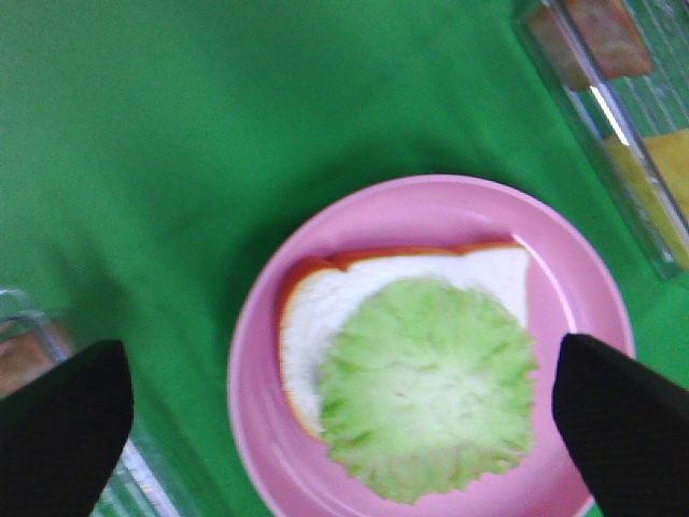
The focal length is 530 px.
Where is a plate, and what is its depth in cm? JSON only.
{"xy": [429, 210], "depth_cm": 27.7}
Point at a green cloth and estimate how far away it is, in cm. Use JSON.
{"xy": [176, 134], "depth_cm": 26.8}
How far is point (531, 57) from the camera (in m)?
0.29
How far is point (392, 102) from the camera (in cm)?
28.4
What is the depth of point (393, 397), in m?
0.27
